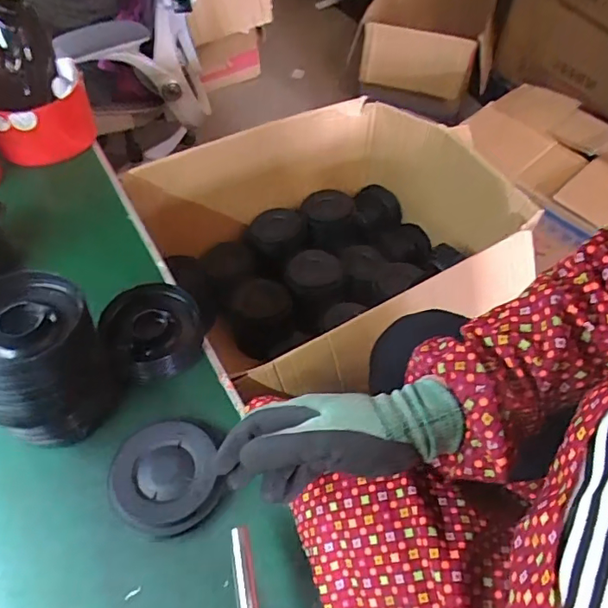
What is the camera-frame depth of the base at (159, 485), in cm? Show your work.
Edge pixels: (107, 482), (226, 483)
Physical span across the line of sight ≈ 12.5 cm
Apparent span = √((226 - 107)² + (483 - 482)²) = 119 px
Focal length ≈ 520 px
Distance from the camera = focal length · physical span / apparent span = 520 · 12.5 / 119 = 54.6 cm
